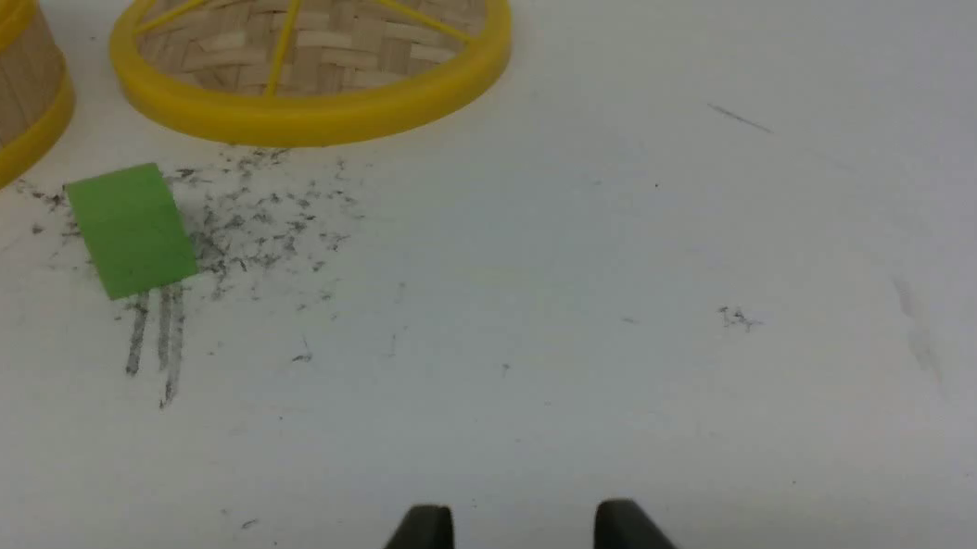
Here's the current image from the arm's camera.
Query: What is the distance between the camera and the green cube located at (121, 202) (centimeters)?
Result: It's about 32.6 centimeters away.
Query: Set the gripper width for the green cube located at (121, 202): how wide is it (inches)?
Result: I'd estimate 1.4 inches.
